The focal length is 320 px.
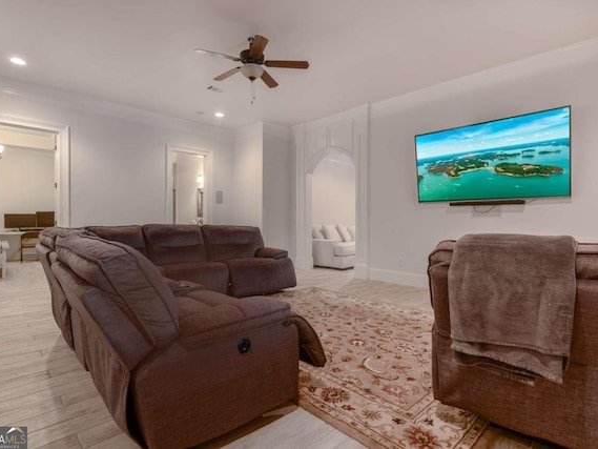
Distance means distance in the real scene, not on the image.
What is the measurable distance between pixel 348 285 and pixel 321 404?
10.3 ft

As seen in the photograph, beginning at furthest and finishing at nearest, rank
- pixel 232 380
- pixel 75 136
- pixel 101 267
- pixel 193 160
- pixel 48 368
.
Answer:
pixel 193 160 → pixel 75 136 → pixel 48 368 → pixel 232 380 → pixel 101 267

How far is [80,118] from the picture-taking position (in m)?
4.96

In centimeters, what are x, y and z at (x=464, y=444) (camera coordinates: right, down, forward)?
(71, 94, 139)

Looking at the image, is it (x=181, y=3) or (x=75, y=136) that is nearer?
(x=181, y=3)

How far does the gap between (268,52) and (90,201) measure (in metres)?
3.63

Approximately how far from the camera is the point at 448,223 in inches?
174

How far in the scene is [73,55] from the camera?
12.0 feet

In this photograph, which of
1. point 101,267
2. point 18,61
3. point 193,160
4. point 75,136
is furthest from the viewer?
point 193,160

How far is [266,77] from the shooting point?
3.49 m

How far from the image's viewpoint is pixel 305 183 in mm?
6439

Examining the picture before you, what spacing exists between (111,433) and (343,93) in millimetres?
4626

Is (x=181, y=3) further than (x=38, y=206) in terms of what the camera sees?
No

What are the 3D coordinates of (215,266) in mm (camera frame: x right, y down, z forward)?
(-969, 492, 3776)

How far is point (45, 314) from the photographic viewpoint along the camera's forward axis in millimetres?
3362

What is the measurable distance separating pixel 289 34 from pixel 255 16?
42 cm

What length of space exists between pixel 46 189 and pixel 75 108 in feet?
16.6

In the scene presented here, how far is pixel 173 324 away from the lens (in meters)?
1.24

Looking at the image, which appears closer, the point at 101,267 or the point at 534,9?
the point at 101,267

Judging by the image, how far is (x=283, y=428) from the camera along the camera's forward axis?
1508mm

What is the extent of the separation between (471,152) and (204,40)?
339cm

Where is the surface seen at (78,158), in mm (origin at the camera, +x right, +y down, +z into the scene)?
(-3384, -1015, 4939)

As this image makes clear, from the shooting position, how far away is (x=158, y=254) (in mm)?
3893
